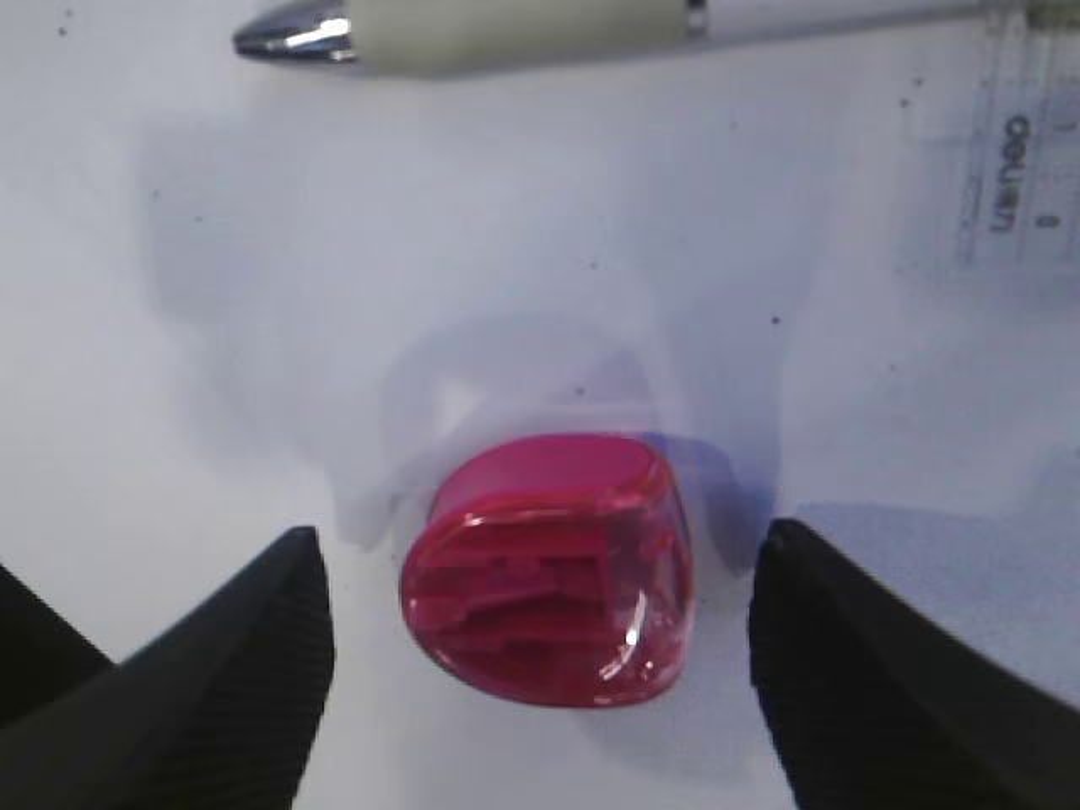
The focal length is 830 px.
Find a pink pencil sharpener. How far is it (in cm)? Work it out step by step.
Pixel: (549, 569)
Edges: (400, 571), (694, 571)
Size in pixels = 694 - 400 = 294 px
Actual size ~ 4.1 cm
Depth = focal length * actual size / size in pixels = 830 * 4.1 / 294 = 11.6 cm
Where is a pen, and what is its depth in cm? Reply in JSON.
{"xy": [508, 27], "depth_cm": 9.5}
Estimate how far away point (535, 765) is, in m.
0.149
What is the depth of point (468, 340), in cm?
11.9
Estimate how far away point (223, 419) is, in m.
0.130
